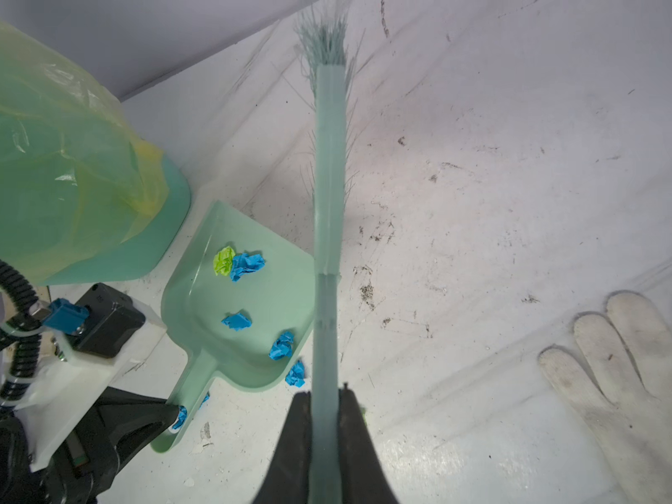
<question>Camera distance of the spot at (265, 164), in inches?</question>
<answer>15.2 in.</answer>
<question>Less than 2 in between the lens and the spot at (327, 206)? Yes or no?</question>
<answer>No.</answer>
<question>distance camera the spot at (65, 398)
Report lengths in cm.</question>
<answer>16.1 cm.</answer>
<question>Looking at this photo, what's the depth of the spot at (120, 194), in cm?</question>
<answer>29.6 cm.</answer>
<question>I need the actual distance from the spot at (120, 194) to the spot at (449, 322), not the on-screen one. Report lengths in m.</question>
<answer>0.373 m.</answer>
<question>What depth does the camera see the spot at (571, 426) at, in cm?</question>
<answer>26.4 cm.</answer>
